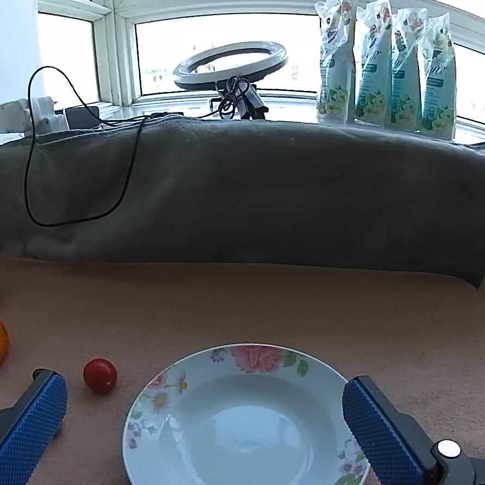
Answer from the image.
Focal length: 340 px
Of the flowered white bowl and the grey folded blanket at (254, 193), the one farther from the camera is the grey folded blanket.
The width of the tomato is thirty-four millimetres.
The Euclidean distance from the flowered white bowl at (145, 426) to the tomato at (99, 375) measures seventy-five millimetres.
